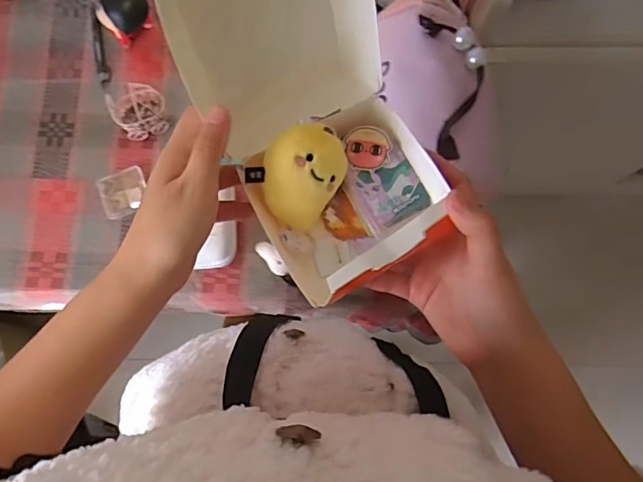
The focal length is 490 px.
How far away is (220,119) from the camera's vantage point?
11.99 inches

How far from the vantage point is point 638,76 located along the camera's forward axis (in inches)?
38.16

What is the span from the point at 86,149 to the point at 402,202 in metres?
0.540

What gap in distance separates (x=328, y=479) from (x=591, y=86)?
3.613 ft

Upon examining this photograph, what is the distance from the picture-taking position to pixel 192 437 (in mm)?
214

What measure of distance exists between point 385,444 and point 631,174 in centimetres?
122.2

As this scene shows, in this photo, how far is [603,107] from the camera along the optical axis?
1.059 metres

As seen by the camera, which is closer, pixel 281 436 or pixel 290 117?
pixel 281 436

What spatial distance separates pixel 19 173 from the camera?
701 millimetres

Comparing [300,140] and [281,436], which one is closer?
[281,436]

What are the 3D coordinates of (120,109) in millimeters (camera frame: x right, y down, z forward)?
(-273, -180, 674)

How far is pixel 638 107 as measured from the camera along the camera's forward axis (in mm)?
1007

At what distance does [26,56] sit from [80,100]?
112 mm

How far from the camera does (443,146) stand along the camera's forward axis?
49.1cm

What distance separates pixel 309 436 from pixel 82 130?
0.647 meters

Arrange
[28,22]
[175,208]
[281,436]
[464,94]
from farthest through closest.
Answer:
[28,22], [464,94], [175,208], [281,436]

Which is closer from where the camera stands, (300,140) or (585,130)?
(300,140)

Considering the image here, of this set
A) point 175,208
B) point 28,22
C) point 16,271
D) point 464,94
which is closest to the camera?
point 175,208

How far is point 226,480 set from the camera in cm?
18.8

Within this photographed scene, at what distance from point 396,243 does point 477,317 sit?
7.3cm

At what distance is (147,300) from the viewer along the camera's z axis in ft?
0.978

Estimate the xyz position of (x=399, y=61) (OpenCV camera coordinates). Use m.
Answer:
(0.083, -0.191, 0.525)

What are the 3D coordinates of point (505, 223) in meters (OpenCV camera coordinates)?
(0.542, -0.051, 1.454)
